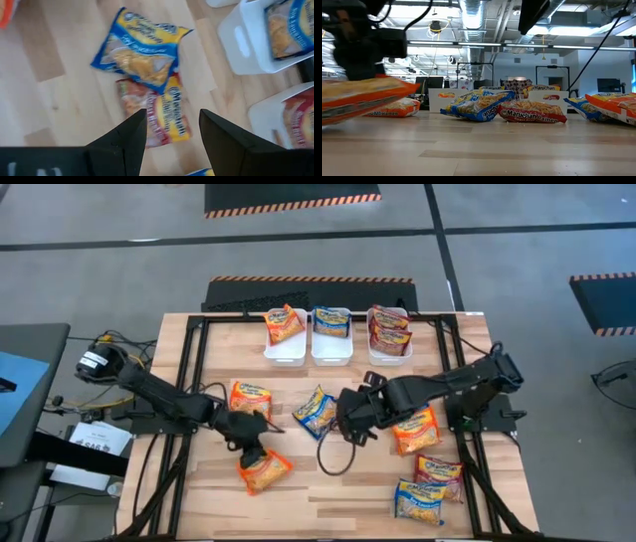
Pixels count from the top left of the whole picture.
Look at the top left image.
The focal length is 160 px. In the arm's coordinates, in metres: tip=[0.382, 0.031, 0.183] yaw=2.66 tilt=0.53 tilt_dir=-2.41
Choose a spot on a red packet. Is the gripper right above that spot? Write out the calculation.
Red packet: pixel (162, 115)
Going straight down, the gripper lands at: (144, 112)
Error right in the image ≈ 0.024 m
Error up in the image ≈ -0.003 m
Image right, in the arm's axes = (cos(yaw), sin(yaw)) = (cos(2.66), sin(2.66)) = (-0.886, 0.463)
Image up, in the arm's axes = (-sin(yaw), cos(yaw)) = (-0.463, -0.886)
Move = error right × image right + error up × image up = 0.024 × (-0.886, 0.463) + (-0.003) × (-0.463, -0.886) = (-0.020, 0.014) m
New position = tip + move = (0.382, 0.031) + (-0.020, 0.014) = (0.362, 0.045) m
Distance to move = √((-0.020)² + 0.014²) = 0.024 m
Lined up (within 0.02 m)? 0.024 ≥ 0.02, so no
